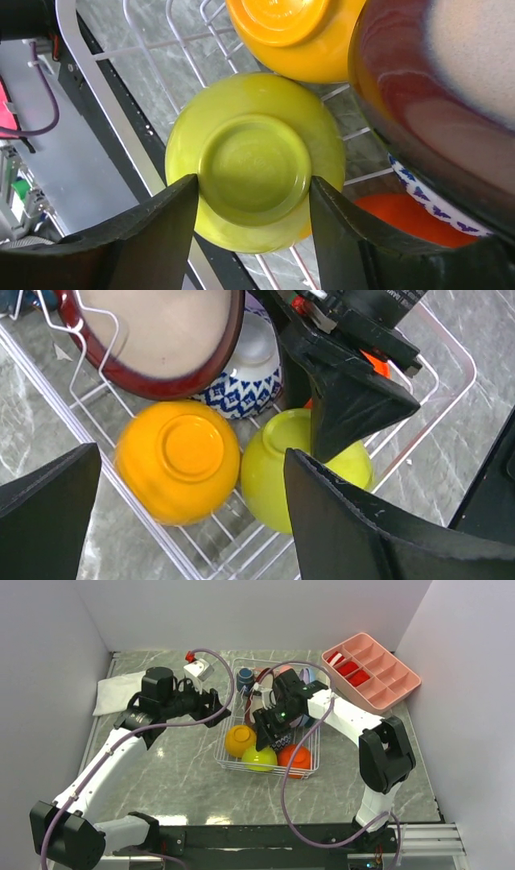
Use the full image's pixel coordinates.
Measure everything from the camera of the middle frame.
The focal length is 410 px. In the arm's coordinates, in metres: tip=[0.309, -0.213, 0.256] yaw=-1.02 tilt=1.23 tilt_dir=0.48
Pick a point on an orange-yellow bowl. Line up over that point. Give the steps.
Orange-yellow bowl: pixel (180, 460)
Spot straight below the gripper: (153, 508)
Offset right in the image ≈ 0.016 m
Offset up in the image ≈ 0.034 m
Image right, in the arm's axes = (cos(yaw), sin(yaw)) = (cos(-1.02), sin(-1.02)) = (0.523, -0.852)
Image up, in the arm's axes = (-sin(yaw), cos(yaw)) = (0.852, 0.523)
Move = offset right · image right + offset up · image up = 0.016 · (0.523, -0.852) + 0.034 · (0.852, 0.523) = (0.037, 0.004) m
Goal = tip + move = (0.309, -0.213) + (0.037, 0.004) = (0.346, -0.209) m
Distance to move = √(0.037² + 0.004²) = 0.037 m
Lined up already (within 0.02 m)? 0.037 ≥ 0.02, so no
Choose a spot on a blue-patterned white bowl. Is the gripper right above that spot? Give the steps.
Blue-patterned white bowl: pixel (251, 375)
Spot straight below the gripper: (153, 508)
Offset right in the image ≈ 0.078 m
Offset up in the image ≈ 0.115 m
Image right, in the arm's axes = (cos(yaw), sin(yaw)) = (cos(-1.02), sin(-1.02)) = (0.523, -0.852)
Image up, in the arm's axes = (-sin(yaw), cos(yaw)) = (0.852, 0.523)
Move = offset right · image right + offset up · image up = 0.078 · (0.523, -0.852) + 0.115 · (0.852, 0.523) = (0.139, -0.006) m
Goal = tip + move = (0.309, -0.213) + (0.139, -0.006) = (0.448, -0.219) m
Distance to move = √(0.139² + (-0.006)²) = 0.139 m
Lined up (within 0.02 m)? 0.139 ≥ 0.02, so no
